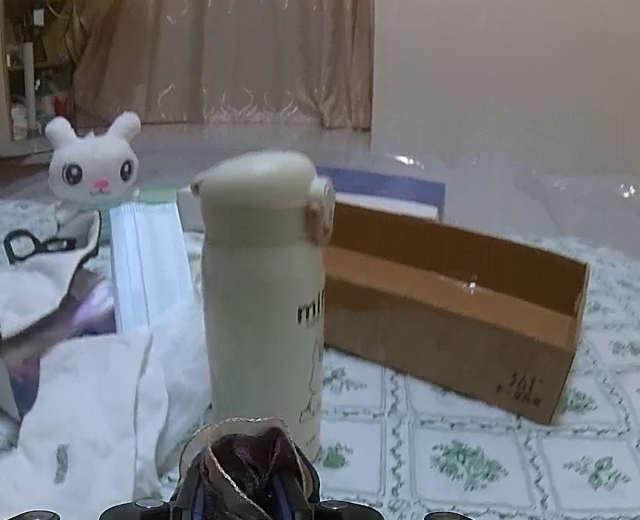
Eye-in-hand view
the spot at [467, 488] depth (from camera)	0.280 metres
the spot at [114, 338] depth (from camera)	0.320 metres
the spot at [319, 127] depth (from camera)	2.121 metres
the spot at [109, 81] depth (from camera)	2.172 metres
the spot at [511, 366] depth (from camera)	0.345 metres
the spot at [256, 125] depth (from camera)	2.078 metres
